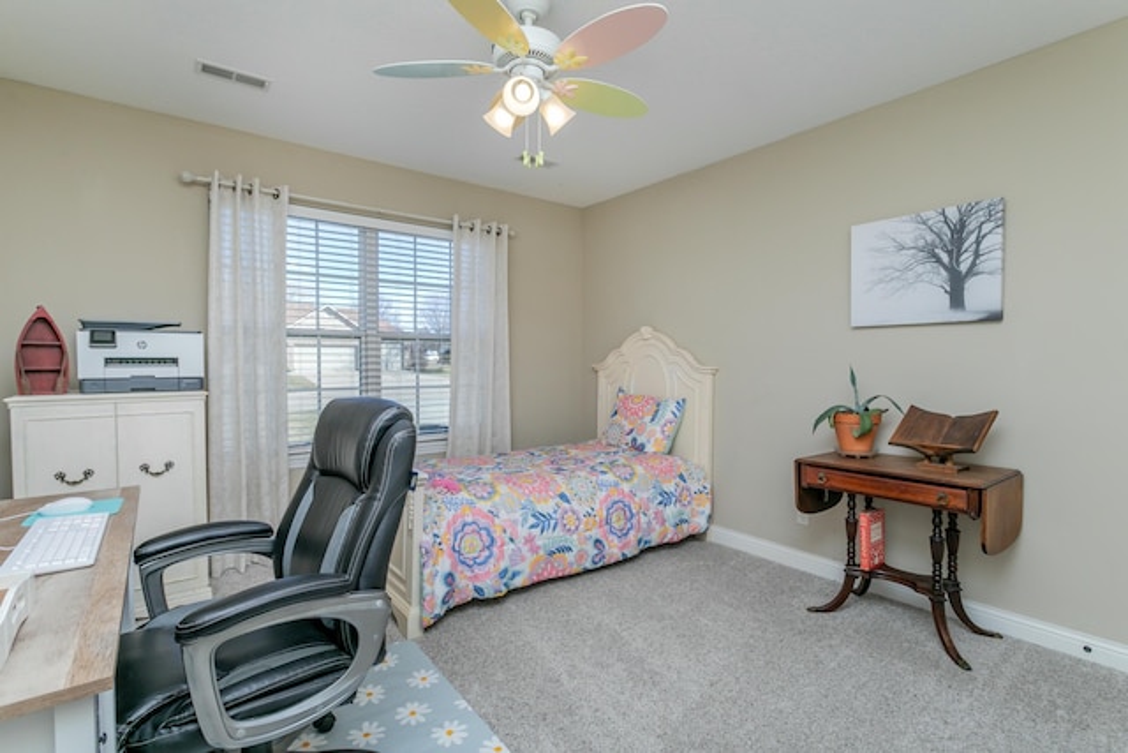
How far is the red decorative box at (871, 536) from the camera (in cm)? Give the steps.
Endpoints: (870, 509), (872, 570)
Physical size ≈ 28.6 cm
Size in pixels = √((872 - 870)² + (570 - 509)²) = 61 px
Focal length ≈ 560 px
Depth = focal length · physical size / size in pixels = 560 · 28.6 / 61 = 262.6 cm
